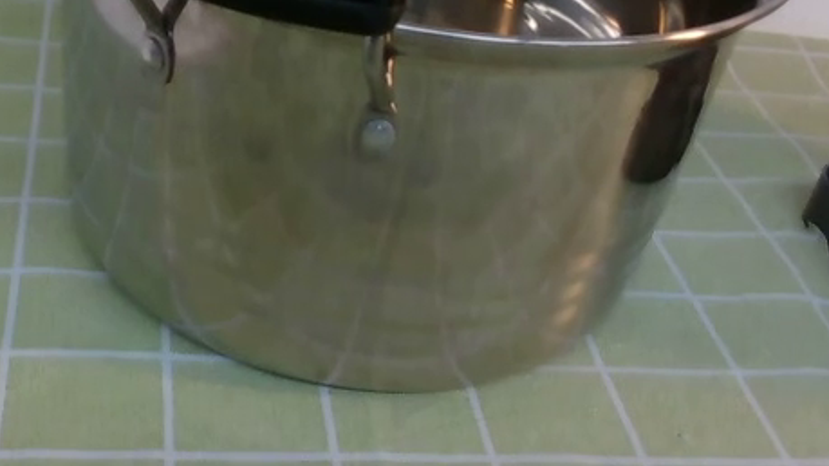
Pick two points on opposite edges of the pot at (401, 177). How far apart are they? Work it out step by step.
Real size ≈ 18.8 cm
Opposite edges: (65, 130), (694, 130)
Apparent size = 694 - 65 = 629 px
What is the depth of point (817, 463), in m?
0.353
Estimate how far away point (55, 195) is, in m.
0.407
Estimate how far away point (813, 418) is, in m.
0.369
